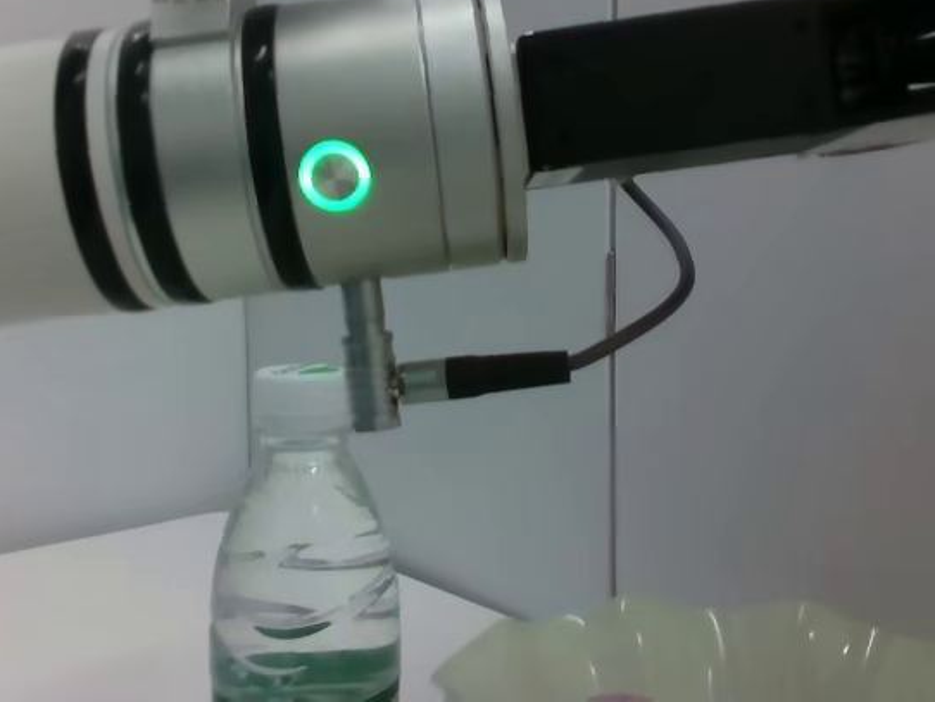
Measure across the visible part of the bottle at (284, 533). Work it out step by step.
Physical size ≈ 4.8 cm
Edge pixels: (225, 533), (382, 533)
Size in pixels = 382 - 225 = 157 px
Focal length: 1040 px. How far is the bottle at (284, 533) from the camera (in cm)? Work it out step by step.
Depth = focal length × physical size / size in pixels = 1040 × 4.8 / 157 = 31.8 cm
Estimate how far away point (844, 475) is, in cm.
44.4
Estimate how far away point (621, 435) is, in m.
0.54
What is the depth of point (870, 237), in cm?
43.0
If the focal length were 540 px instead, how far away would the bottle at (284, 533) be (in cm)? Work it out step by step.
Depth = focal length × physical size / size in pixels = 540 × 4.8 / 157 = 16.5 cm
